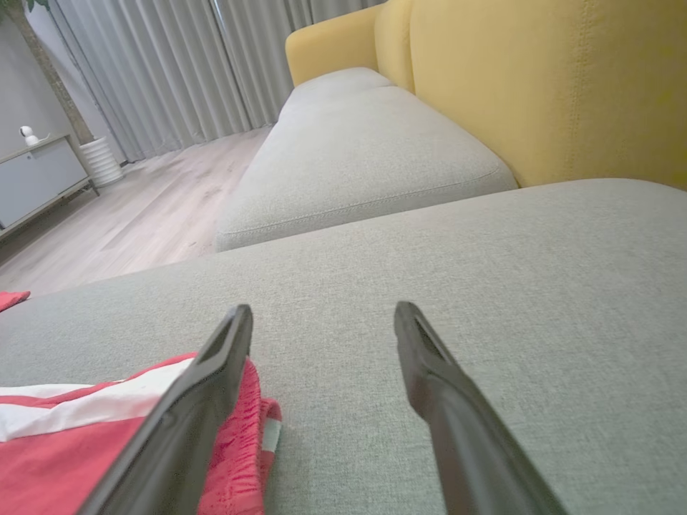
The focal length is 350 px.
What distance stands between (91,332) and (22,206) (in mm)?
2456

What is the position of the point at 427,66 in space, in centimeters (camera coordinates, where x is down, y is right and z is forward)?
(-61.8, 27.0, 120.4)

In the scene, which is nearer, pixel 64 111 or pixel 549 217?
pixel 549 217

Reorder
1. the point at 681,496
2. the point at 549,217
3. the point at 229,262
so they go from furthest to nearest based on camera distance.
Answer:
the point at 229,262, the point at 549,217, the point at 681,496

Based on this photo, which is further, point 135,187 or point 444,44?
point 135,187

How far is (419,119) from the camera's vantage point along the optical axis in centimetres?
87.4

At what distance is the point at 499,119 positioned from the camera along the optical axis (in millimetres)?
681

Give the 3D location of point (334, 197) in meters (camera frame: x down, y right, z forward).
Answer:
(-0.104, -0.016, 0.619)

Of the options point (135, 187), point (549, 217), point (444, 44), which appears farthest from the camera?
point (135, 187)

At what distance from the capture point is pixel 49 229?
89.30 inches

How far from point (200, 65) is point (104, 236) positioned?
7.400 feet

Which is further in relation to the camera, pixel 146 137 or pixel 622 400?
pixel 146 137

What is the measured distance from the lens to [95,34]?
3.17 m

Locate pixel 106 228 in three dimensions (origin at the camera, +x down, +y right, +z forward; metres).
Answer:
(-0.172, -1.375, 1.961)

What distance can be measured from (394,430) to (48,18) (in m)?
4.51

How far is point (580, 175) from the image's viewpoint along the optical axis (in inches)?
21.32

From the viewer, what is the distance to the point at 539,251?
0.32 meters

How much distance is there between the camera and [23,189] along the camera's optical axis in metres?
2.07

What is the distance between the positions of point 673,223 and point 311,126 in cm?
88.6

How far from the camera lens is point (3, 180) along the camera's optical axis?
1.95 metres

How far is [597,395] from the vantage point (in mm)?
198

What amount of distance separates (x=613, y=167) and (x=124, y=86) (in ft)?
13.54

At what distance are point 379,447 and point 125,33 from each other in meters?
4.20
